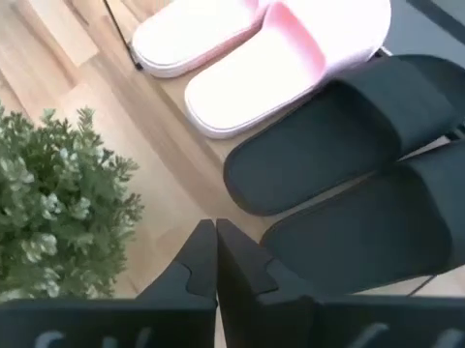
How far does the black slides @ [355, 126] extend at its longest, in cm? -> 25.6 cm or so.
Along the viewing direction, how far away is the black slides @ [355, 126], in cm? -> Depth: 29.7 cm.
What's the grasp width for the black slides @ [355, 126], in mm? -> Maybe 92 mm.
